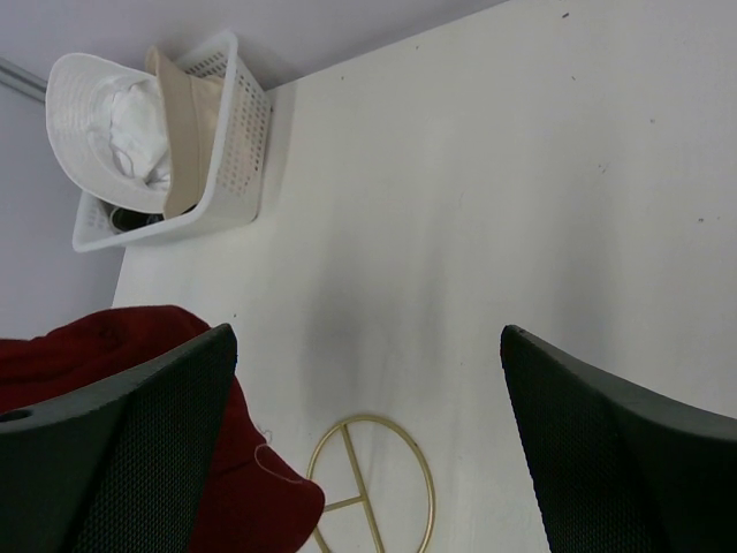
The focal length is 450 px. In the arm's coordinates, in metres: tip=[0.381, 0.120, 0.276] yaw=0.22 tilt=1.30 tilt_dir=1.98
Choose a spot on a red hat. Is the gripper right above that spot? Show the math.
Red hat: at (256, 491)
Where the gripper would land: (560, 394)
Gap right in the image ≈ -0.082 m
Gap up in the image ≈ -0.054 m
Image right, in the arm's axes = (cos(yaw), sin(yaw)) = (cos(0.22), sin(0.22)) = (0.976, 0.218)
Image up, in the arm's axes = (-sin(yaw), cos(yaw)) = (-0.218, 0.976)
Move = gap right × image right + gap up × image up = -0.082 × (0.976, 0.218) + (-0.054) × (-0.218, 0.976) = (-0.068, -0.071) m
New position = tip + move = (0.381, 0.120) + (-0.068, -0.071) = (0.313, 0.049) m
Distance to move = √((-0.068)² + (-0.071)²) = 0.098 m
Lined up (within 0.02 m)? 0.098 ≥ 0.02, so no
